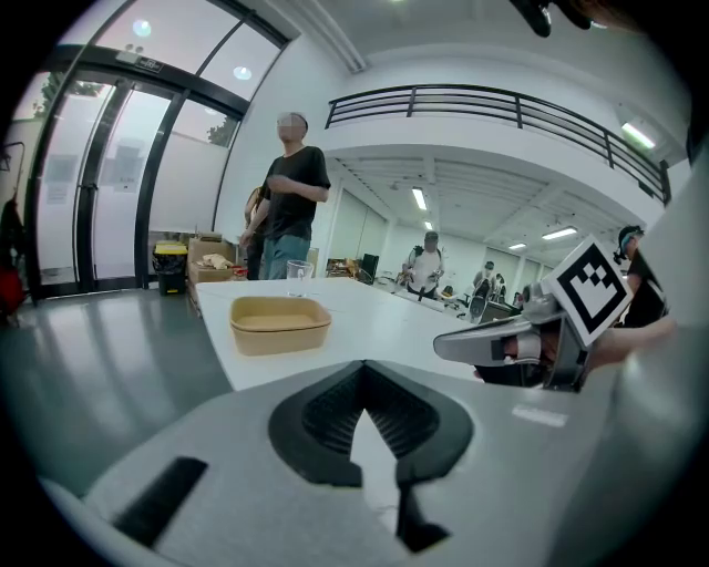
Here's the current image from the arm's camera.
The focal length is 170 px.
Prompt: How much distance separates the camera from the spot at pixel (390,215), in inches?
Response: The camera is 215.9 inches from the spot at pixel (390,215).

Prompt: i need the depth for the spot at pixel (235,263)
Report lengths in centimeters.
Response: The camera is 182.8 centimeters from the spot at pixel (235,263).

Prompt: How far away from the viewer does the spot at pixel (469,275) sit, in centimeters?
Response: Approximately 545.4 centimeters.

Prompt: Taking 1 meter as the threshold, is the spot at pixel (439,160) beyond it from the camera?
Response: Yes

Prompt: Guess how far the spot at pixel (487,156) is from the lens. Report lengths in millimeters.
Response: 1418 millimeters or so.

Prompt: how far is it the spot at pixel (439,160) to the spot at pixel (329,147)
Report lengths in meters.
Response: Around 1.834 meters, point to point.

